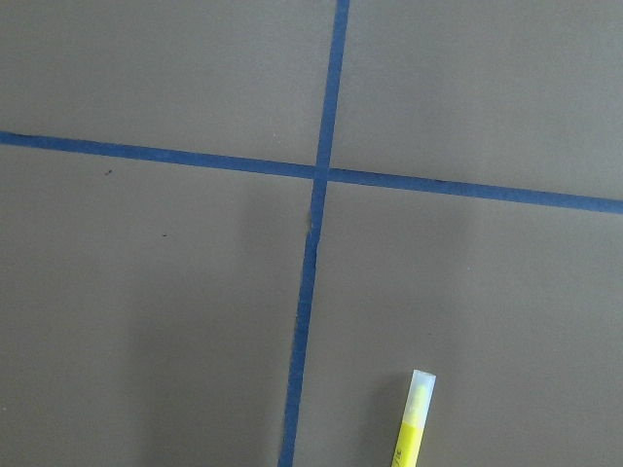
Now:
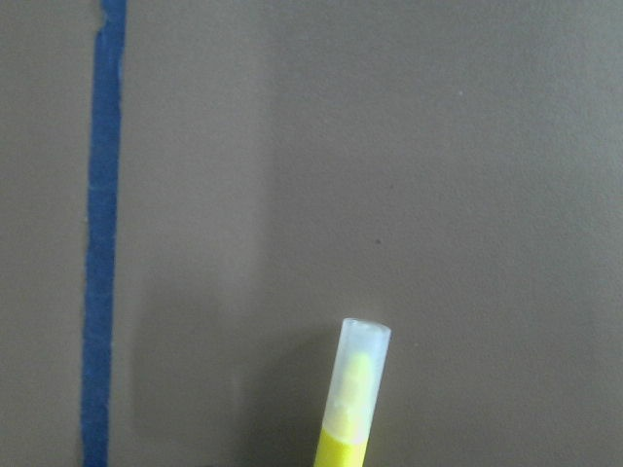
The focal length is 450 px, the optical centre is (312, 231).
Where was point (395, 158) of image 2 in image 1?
[438, 295]
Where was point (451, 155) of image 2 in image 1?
[464, 295]
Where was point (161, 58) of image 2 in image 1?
[335, 245]
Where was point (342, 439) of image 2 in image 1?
[412, 425]
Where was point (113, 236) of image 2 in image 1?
[307, 324]
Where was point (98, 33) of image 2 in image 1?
[308, 233]
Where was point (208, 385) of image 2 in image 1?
[347, 398]
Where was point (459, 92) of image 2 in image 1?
[468, 268]
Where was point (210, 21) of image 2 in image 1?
[358, 230]
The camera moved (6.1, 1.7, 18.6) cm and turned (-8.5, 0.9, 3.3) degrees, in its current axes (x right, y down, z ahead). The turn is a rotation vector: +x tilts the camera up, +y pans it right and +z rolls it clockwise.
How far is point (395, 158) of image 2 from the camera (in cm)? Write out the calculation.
In image 1: (438, 295)
Lens distortion: small
With the camera's turn undone = (438, 295) rotated by (8.5, -0.9, -3.3) degrees = (431, 221)
Parallax in y = 221 - 158 = 63 px
Pixels from centre = 221 - 231 = -10 px
Depth = (focal length * move down - pixels from centre * move ahead) / parallax = (450 * 1.7 - (-10) * 18.6) / 63 = (765 - (-186)) / 63 = 951 / 63 = 15.1 cm
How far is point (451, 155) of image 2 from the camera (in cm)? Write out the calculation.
In image 1: (464, 295)
Lens distortion: small
With the camera's turn undone = (464, 295) rotated by (8.5, -0.9, -3.3) degrees = (456, 219)
Parallax in y = 219 - 155 = 64 px
Pixels from centre = 219 - 231 = -12 px
Depth = (focal length * move down - pixels from centre * move ahead) / parallax = (450 * 1.7 - (-12) * 18.6) / 64 = (765 - (-223.2)) / 64 = 988.2 / 64 = 15.4 cm
